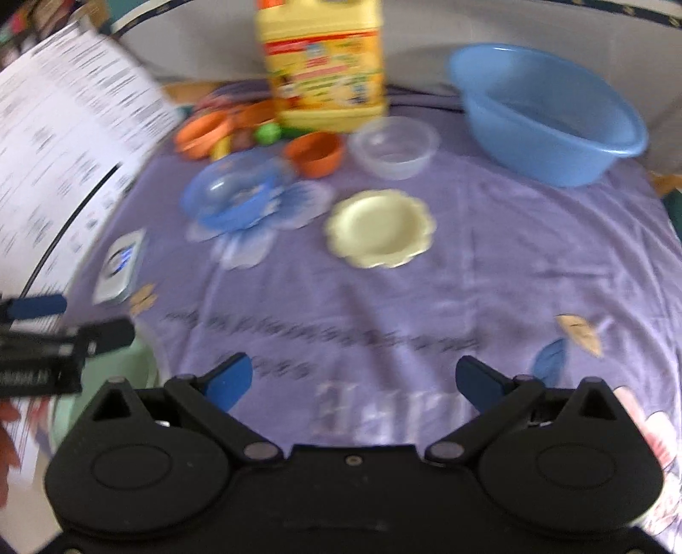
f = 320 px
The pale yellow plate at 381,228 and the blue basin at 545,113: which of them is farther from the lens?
the blue basin
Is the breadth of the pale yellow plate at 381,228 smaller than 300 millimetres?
yes
